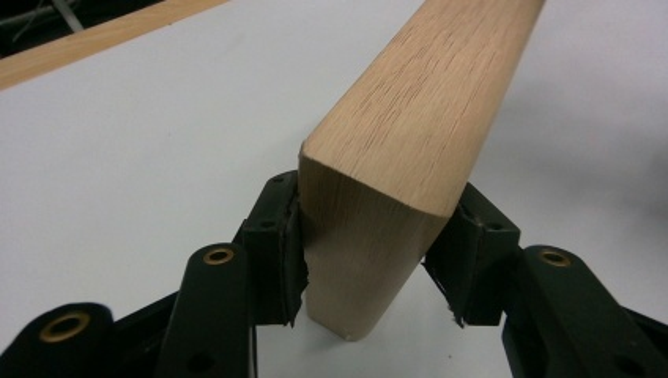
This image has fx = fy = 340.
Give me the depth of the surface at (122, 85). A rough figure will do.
27 cm or so.

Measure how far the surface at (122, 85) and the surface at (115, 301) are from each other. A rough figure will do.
It comes to 19 cm.

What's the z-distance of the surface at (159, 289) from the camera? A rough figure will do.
Around 17 cm.

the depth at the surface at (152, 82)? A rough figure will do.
Its depth is about 28 cm.

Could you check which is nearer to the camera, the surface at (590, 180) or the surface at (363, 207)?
The surface at (363, 207), by the look of it.

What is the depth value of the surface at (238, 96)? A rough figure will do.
26 cm from the camera.

